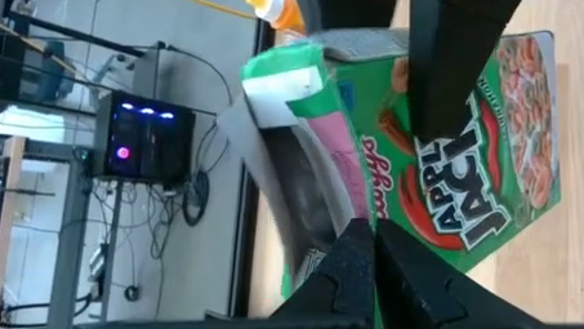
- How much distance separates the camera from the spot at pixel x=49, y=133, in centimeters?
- 283.4 centimeters, roughly.
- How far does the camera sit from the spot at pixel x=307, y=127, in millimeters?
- The camera is 109 millimeters from the spot at pixel x=307, y=127.
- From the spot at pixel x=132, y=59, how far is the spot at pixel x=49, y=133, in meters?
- Around 0.783 meters.
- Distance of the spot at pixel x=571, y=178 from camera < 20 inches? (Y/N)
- Y.
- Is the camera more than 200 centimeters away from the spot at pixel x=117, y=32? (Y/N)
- Y.
